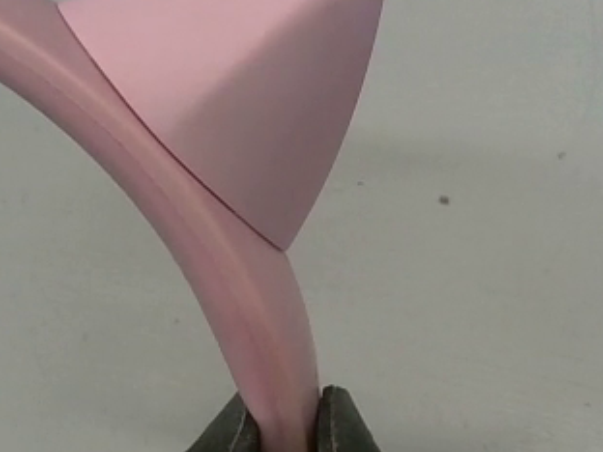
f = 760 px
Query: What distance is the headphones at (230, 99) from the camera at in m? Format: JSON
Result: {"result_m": 0.111}
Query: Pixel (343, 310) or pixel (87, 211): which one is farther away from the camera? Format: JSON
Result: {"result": "pixel (87, 211)"}
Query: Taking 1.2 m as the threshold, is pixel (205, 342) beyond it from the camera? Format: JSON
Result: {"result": false}
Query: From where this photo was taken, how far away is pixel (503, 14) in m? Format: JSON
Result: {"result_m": 0.506}
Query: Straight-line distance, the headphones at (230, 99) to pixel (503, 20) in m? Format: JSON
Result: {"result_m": 0.433}
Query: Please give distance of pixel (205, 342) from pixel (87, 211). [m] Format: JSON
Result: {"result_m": 0.144}
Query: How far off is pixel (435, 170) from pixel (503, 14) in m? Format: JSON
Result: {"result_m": 0.117}
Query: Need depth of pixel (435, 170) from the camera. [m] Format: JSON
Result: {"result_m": 0.477}
